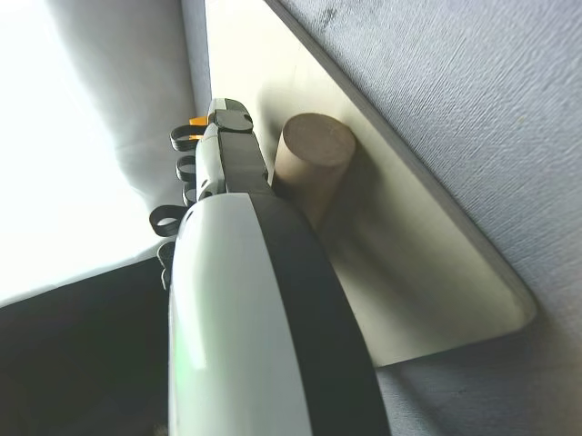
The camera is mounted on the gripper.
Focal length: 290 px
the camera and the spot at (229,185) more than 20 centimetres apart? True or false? false
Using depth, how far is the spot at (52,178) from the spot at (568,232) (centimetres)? 43.8 centimetres
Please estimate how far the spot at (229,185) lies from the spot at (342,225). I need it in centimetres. 5.9 centimetres
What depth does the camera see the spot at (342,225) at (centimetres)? 13.3 centimetres
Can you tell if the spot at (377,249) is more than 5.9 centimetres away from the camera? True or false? true
